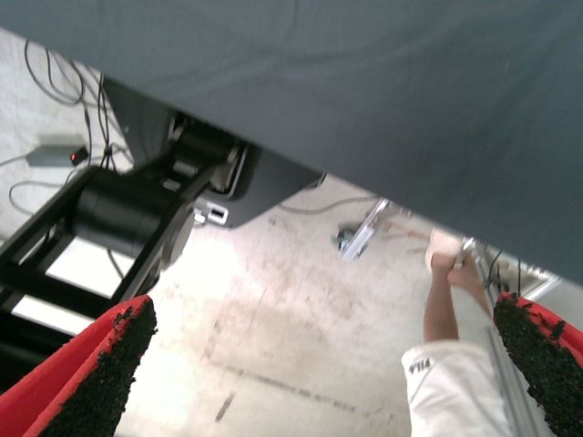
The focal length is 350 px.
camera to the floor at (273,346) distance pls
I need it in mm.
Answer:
roughly 1815 millimetres
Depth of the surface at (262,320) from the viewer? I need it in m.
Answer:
roughly 1.729 metres
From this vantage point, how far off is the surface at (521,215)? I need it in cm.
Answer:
roughly 26.3 centimetres
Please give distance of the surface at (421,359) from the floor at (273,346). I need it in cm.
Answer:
roughly 105.5 centimetres
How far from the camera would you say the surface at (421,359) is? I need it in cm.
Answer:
roughly 91.2 centimetres
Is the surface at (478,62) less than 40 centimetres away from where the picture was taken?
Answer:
yes
